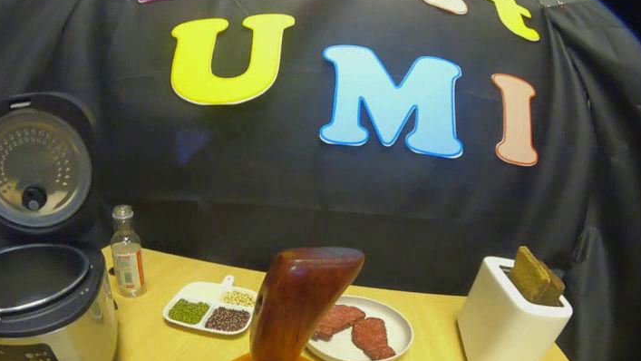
The camera sees the brown utensil @ <291, 306> at a depth of 3.2 in.
For the white chopstick holder @ <506, 326> versus the spot at pixel <32, 308>, the deeper object is the white chopstick holder @ <506, 326>.
The range from the camera to the small bottle @ <127, 252> is 16.9 in.
From the lens, the spot at pixel <100, 142> is about 26.0 in away.
From the look of it, the spot at pixel <296, 81> is 27.5 in from the camera.
Given the spot at pixel <225, 21> and the spot at pixel <77, 209>, the farther one from the lens is the spot at pixel <225, 21>.
